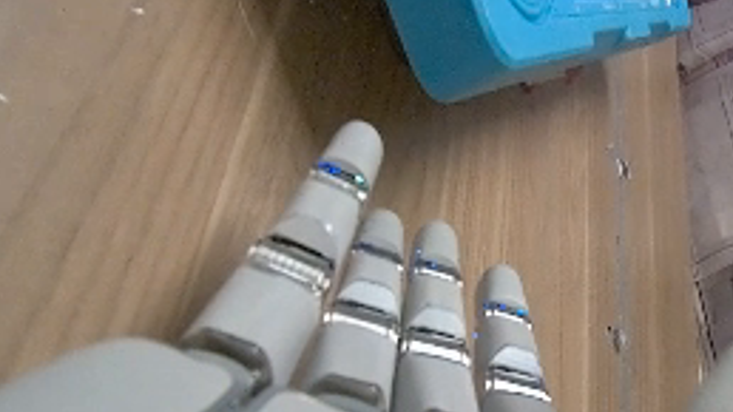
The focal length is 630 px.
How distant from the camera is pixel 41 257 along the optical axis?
0.184 metres

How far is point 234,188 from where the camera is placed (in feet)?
0.756

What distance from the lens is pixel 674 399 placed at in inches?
22.06

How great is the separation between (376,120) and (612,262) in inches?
11.46

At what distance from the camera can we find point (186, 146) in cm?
22.2

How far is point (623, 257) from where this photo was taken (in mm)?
522

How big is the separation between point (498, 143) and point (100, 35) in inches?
8.75

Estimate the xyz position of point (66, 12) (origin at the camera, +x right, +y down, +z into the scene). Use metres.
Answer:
(-0.074, -0.045, 0.207)

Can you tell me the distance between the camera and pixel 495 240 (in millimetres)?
350

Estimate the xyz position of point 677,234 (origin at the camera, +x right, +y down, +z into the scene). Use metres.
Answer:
(0.369, 0.027, 0.696)

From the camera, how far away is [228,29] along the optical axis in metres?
0.246

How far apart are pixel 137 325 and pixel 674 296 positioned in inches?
23.17

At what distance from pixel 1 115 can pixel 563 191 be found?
34.0 cm

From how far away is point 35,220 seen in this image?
0.186m

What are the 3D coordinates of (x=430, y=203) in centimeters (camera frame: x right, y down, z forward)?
(3.2, -0.1, 31.1)

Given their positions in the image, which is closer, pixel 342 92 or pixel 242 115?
pixel 242 115

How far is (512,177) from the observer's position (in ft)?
1.262

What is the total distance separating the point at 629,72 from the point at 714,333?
0.316m

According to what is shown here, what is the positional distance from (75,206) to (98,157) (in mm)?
14
